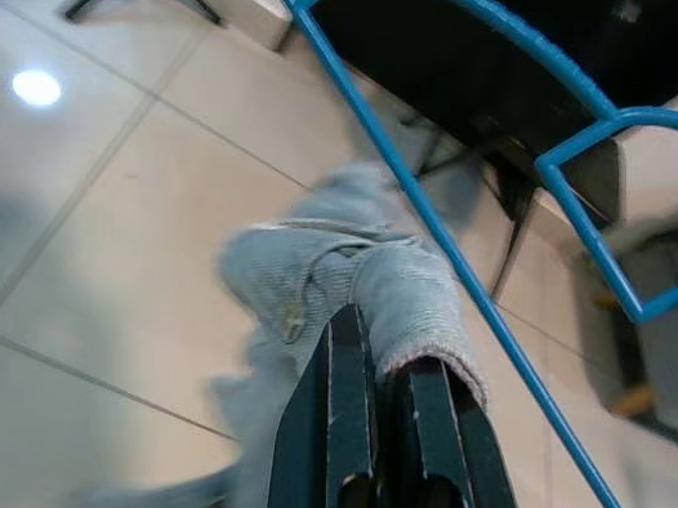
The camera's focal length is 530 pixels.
Query: Tell me: the surface at (331,463) or the surface at (89,187), which is nearer the camera?
Result: Should be the surface at (331,463).
Query: Tell me: the surface at (5,183) or the surface at (343,240), which is nearer the camera?
Result: Should be the surface at (343,240).
Query: The surface at (343,240) and the surface at (331,463): distance?
Result: About 7.3 cm apart.
Query: Need depth of the surface at (128,426) from the camera.
Result: About 78.4 cm.
Query: What's the depth of the surface at (89,497) in this frame?
Result: It's roughly 73.4 cm from the lens.
Query: Does the gap between the lens and the surface at (119,402) exceed 100 cm?
Result: nope
Query: how far between the surface at (89,497) and the surface at (119,402)
Result: I get 13.0 cm.
